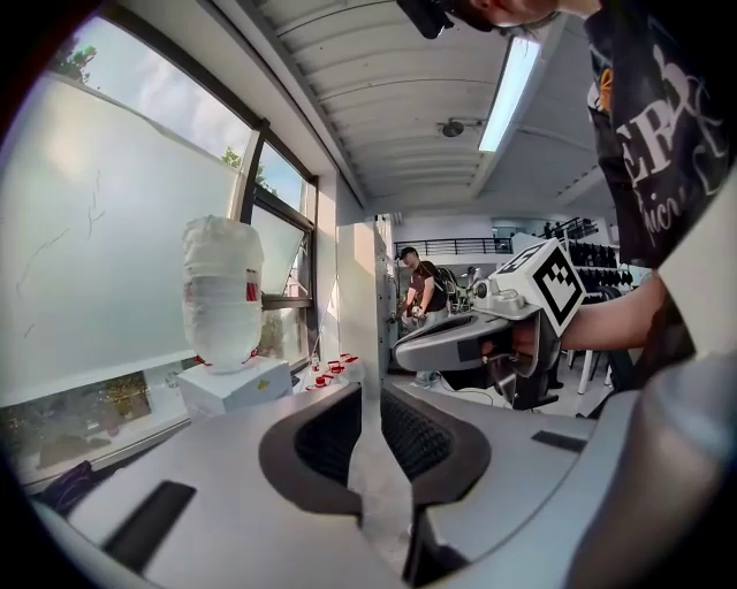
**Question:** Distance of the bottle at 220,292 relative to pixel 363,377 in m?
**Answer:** 1.54 m

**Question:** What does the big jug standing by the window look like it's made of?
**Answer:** Clear plastic

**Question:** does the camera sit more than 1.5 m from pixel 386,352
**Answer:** yes

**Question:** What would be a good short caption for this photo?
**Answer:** Gripper's-eye view of a sunlit workspace

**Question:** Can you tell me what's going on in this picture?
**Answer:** A fisheye view past a gripper's jaws shows a bright indoor space with large windows, a person in a dark shirt close by with another gripper device, and someone else farther back.

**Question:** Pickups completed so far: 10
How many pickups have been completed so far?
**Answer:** So far, 10 pickups have been completed.

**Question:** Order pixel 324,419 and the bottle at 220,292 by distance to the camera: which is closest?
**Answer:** pixel 324,419

